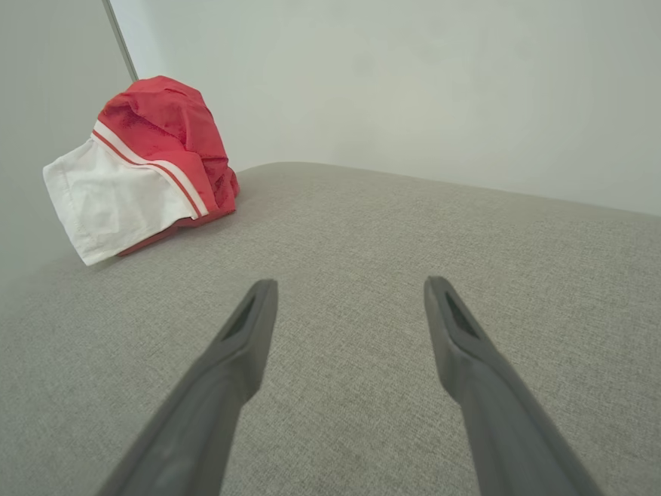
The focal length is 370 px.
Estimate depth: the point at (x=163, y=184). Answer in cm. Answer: approximately 36.7cm
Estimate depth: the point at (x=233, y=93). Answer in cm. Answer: approximately 91.1cm
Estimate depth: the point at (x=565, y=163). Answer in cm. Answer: approximately 48.1cm
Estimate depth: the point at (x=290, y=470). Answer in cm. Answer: approximately 16.2cm
